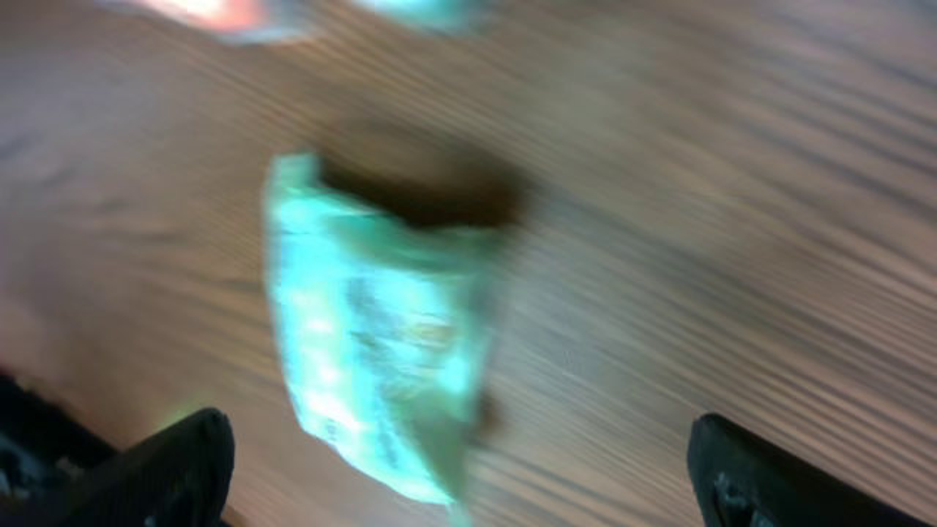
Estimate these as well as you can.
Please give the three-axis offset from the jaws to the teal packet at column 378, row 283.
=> Should be 2.5 cm left, 0.9 cm up and 5.0 cm forward.
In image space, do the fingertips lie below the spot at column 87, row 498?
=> No.
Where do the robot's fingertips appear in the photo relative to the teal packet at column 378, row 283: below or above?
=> In the photo, the robot's fingertips are below the teal packet at column 378, row 283.
